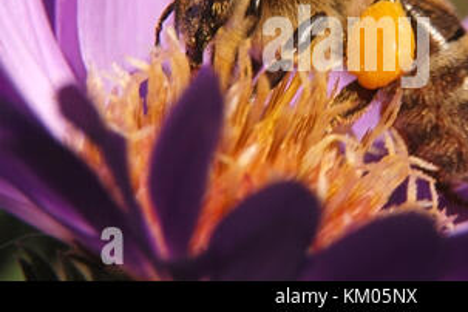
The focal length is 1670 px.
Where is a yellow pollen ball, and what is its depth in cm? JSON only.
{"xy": [382, 45], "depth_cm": 5.8}
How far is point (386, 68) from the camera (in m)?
0.058
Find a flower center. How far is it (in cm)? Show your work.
Position in the image: (266, 145)
Edge pixels: (93, 99), (433, 189)
Size in pixels = √((433 - 93)² + (189 - 99)²) = 352 px
Real size ≈ 1.3 cm
Depth = focal length · real size / size in pixels = 1670 · 1.3 / 352 = 6.2 cm
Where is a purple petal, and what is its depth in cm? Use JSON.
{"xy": [186, 159], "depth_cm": 4.9}
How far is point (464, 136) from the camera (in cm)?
5.8
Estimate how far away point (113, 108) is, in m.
0.060
